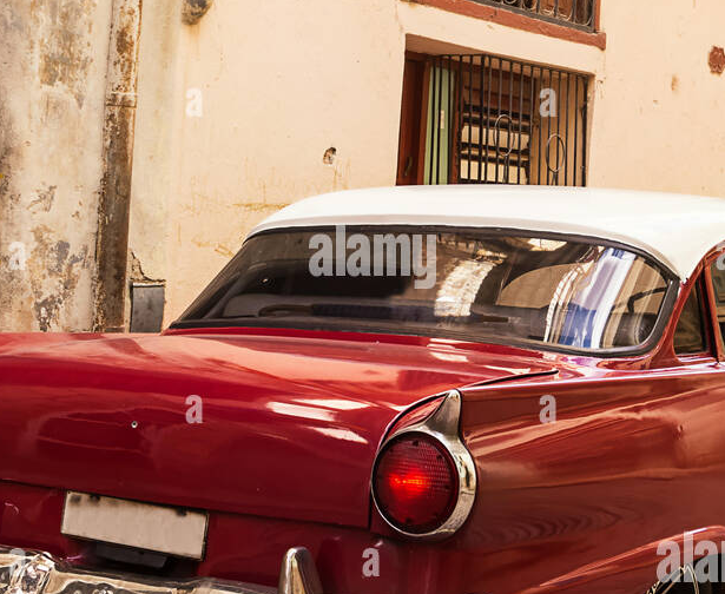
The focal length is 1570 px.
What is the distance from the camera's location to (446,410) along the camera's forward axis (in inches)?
127

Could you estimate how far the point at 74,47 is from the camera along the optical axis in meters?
6.59

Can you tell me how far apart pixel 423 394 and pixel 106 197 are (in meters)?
3.69

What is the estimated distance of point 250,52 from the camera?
7.49m

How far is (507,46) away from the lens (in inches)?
365

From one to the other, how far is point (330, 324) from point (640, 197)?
3.75ft

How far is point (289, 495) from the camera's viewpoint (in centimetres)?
334

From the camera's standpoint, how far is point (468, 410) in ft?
10.7

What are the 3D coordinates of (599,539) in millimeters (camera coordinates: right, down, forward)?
(553, 566, 3651)

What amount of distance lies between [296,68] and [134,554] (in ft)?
14.9

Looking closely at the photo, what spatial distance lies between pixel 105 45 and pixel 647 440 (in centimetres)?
367

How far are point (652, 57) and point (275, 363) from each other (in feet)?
25.4

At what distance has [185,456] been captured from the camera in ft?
11.4

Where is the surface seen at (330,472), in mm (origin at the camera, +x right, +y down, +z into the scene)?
(-67, 369, 3296)

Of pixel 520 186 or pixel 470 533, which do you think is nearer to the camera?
pixel 470 533

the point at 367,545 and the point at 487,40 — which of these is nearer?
the point at 367,545

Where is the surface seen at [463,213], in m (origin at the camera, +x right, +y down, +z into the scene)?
(0.29, -0.24, 4.53)

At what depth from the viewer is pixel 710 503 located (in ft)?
13.6

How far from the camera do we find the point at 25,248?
6457 millimetres

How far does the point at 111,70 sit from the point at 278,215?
6.73ft

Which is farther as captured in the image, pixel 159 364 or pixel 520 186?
pixel 520 186

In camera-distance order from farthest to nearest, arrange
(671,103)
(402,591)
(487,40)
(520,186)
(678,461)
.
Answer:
1. (671,103)
2. (487,40)
3. (520,186)
4. (678,461)
5. (402,591)

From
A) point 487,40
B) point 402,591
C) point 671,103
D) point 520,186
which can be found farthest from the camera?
point 671,103
